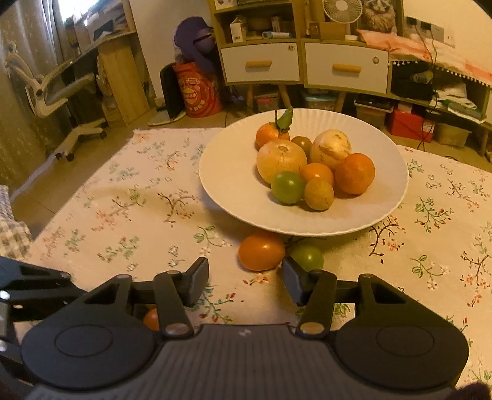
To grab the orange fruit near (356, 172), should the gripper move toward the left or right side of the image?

right

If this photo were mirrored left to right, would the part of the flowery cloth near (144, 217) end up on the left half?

no

